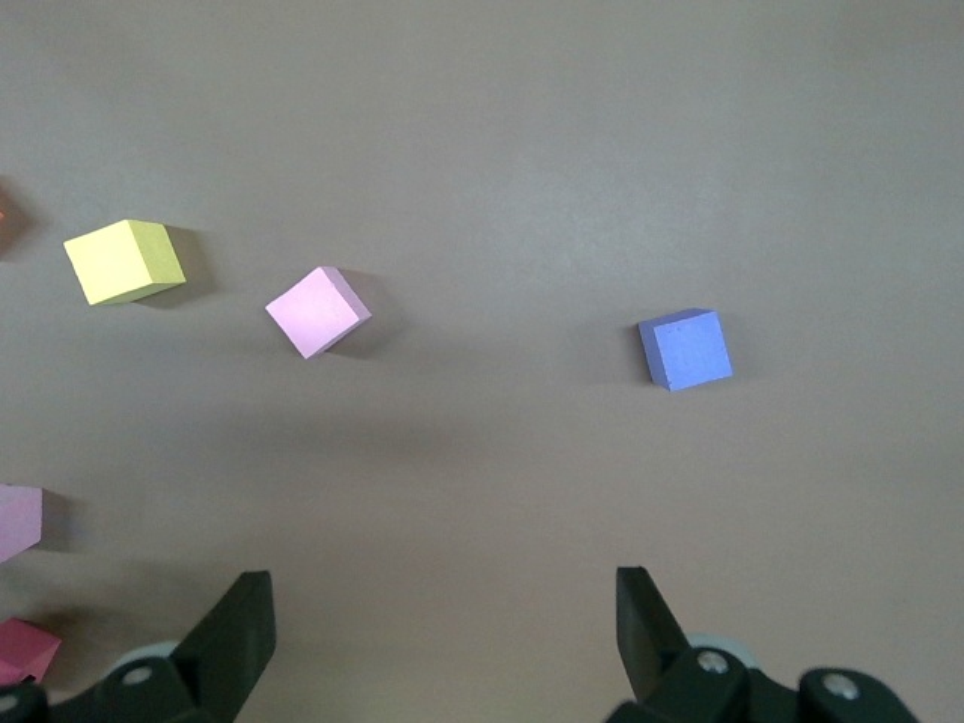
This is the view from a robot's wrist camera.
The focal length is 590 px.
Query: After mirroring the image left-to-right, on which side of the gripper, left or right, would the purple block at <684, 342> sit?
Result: left
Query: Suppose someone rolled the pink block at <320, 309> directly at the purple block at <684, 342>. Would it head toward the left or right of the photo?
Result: right
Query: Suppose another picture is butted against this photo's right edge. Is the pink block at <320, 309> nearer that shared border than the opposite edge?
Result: no
